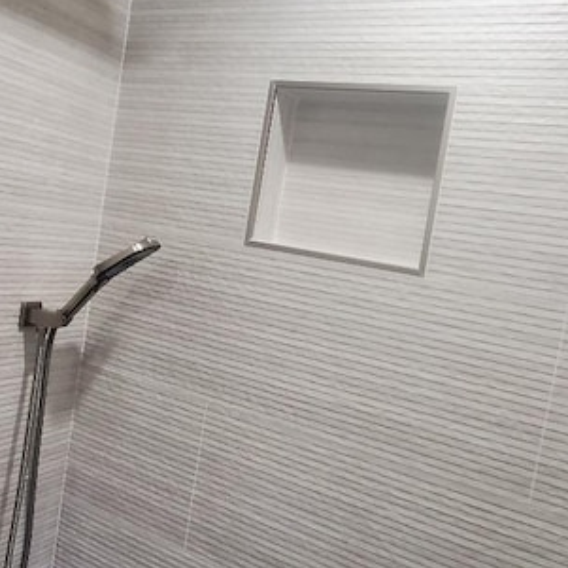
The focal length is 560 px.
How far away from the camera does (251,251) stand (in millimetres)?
1067

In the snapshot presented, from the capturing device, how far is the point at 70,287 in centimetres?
121

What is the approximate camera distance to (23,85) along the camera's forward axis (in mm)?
1030

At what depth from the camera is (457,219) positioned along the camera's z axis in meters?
0.91

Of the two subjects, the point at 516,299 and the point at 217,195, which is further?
the point at 217,195

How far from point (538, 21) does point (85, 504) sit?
1.28 m

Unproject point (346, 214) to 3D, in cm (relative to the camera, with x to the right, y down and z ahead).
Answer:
(11, -13, 107)

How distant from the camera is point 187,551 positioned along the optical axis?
111cm

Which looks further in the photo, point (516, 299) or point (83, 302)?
point (83, 302)

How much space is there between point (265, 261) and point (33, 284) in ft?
1.62

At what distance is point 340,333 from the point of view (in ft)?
3.24

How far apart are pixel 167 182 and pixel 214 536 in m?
0.72

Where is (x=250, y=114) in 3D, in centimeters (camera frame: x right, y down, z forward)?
(-7, -33, 108)

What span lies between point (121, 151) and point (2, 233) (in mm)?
319

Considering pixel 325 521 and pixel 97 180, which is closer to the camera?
pixel 325 521

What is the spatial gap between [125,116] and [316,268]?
575mm

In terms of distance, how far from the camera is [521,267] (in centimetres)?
87

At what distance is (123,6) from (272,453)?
1.00m

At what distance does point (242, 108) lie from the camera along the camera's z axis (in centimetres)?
108

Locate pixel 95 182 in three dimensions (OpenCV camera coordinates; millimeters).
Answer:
(-425, -226, 1214)

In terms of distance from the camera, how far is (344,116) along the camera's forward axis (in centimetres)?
107
